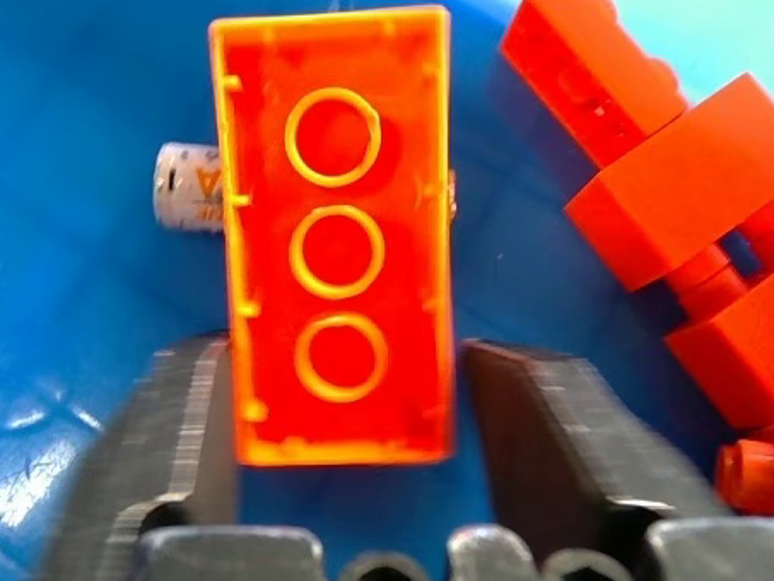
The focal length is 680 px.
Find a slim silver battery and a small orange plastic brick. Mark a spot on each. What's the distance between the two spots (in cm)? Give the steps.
Slim silver battery: pixel (188, 170), depth ≈ 10.8 cm
Small orange plastic brick: pixel (330, 101), depth ≈ 9.1 cm
Difference across the image ≈ 2.2 cm
Depth difference = 10.8 - 9.1 = 1.7 cm
Straight-line distance = √(difference across the image² + depth difference²) = √(2.2² + 1.7²) = 2.8 cm
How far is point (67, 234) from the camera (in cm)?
11.5
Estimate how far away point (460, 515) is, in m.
0.111
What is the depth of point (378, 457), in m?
0.093
